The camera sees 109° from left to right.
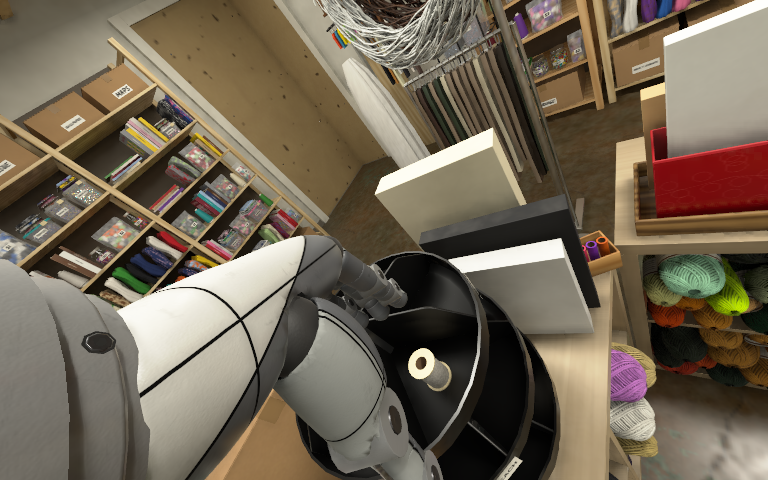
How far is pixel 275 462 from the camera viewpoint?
0.655 m

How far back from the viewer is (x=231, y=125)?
9.907 ft

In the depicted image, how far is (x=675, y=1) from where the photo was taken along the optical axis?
153.9cm

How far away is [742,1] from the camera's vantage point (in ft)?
4.870

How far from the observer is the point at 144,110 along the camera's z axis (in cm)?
252.6

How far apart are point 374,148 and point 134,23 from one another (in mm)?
2655

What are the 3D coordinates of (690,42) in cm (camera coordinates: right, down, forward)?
(44.9, -28.9, 40.6)

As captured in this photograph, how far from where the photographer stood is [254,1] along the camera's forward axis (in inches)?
116.71

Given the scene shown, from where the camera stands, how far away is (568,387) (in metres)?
0.541

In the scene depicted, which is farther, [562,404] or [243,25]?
[243,25]

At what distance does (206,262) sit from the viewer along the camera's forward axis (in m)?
2.451

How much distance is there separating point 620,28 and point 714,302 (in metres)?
1.955

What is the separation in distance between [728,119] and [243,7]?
13.529ft

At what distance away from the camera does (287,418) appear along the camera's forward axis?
682 mm

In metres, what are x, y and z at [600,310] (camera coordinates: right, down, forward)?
(0.461, 0.150, 0.590)

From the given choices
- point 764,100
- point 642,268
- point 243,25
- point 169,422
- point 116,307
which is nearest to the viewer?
point 169,422

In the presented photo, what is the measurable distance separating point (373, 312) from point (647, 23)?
2.525m

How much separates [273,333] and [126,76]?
10.356 feet

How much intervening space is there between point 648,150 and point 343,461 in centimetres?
83.9

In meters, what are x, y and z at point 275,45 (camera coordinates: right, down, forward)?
(-1.288, -2.310, 3.290)

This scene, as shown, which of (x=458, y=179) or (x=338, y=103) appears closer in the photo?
(x=458, y=179)

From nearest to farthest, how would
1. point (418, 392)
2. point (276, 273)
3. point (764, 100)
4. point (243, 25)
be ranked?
point (276, 273) < point (418, 392) < point (764, 100) < point (243, 25)

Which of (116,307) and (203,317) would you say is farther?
(116,307)
